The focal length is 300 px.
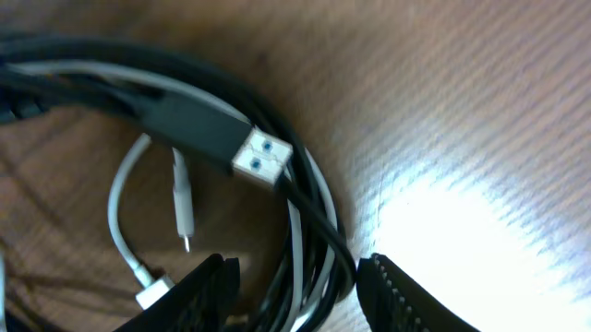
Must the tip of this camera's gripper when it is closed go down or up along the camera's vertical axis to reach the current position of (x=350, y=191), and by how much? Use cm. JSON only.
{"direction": "up", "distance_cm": 2.5}

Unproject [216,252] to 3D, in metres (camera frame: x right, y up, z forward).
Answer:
(-0.031, -0.033, 0.116)

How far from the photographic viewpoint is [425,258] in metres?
0.113

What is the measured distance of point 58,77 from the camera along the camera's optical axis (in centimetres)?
9.1

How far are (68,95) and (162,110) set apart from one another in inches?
1.22

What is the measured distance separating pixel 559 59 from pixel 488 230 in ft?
0.201

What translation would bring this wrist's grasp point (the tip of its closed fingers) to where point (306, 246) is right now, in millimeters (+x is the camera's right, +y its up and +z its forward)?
(4, 5, 11)

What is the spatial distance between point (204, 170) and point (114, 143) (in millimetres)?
34

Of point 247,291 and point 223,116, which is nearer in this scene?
point 223,116

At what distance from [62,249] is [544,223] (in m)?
0.186

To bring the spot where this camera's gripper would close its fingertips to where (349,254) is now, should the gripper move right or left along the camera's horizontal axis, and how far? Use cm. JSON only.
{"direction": "right", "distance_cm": 1.8}

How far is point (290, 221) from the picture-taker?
10.6 cm

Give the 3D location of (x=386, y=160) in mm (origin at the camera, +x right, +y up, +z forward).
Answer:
(31, 2, 106)

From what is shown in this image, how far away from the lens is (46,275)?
122mm

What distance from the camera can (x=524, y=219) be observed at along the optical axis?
0.108 metres

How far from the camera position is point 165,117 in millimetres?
83

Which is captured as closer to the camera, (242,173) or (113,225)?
(242,173)

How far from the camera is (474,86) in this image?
0.099 m

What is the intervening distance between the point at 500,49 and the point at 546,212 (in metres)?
0.061

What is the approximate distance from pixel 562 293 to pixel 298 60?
13.3 centimetres

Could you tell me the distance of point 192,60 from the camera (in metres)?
0.093

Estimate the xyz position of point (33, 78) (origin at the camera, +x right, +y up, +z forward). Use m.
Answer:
(-0.078, 0.026, 0.088)

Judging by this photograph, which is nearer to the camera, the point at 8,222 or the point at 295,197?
the point at 295,197

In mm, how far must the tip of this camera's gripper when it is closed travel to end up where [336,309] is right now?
38

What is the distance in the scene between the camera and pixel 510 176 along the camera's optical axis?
4.13 inches
